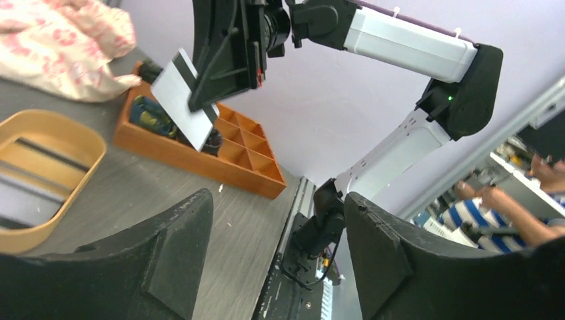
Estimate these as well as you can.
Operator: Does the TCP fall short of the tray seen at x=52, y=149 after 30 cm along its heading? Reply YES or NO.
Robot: NO
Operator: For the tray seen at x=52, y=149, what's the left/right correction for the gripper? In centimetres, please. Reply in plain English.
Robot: The lateral shift required before the jaws line up with the tray seen at x=52, y=149 is 29.9 cm to the left.
